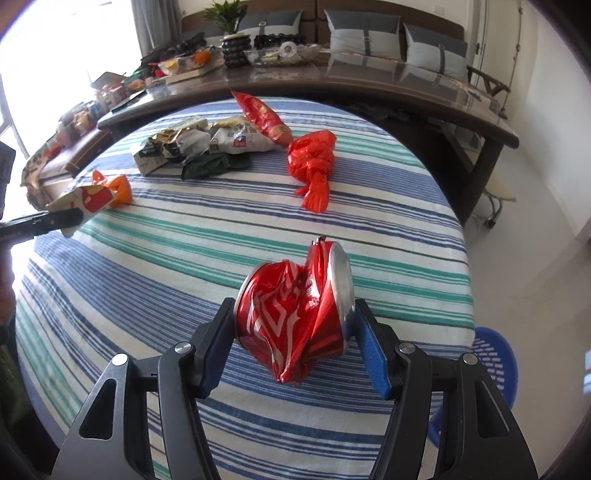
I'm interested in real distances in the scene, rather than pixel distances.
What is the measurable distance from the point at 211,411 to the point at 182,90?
68.5cm

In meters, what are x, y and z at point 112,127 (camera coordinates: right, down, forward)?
(-0.626, -0.404, 0.527)

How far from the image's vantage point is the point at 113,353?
0.414 feet

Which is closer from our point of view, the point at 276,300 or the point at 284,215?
the point at 276,300

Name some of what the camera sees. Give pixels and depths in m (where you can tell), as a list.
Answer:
- crushed red can (295, 310): 0.099 m
- blue perforated basket (491, 365)
- dark curved counter (369, 77): 0.437 m
- knotted red bag (313, 163): 0.200 m

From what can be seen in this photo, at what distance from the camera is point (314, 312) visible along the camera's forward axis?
0.315ft

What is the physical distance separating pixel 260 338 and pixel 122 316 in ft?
0.47

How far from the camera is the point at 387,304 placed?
0.15 metres

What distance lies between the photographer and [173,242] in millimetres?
192

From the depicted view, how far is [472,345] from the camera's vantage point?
13.0 centimetres

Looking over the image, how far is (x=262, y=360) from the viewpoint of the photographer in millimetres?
98

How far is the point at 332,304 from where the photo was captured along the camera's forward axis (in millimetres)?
94

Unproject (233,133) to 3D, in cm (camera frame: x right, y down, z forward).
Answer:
(-7.2, -13.5, 24.7)

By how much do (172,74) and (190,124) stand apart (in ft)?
1.94

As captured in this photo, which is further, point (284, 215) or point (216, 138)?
point (216, 138)

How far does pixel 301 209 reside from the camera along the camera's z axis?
20.9 cm

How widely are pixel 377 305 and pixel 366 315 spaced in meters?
0.07
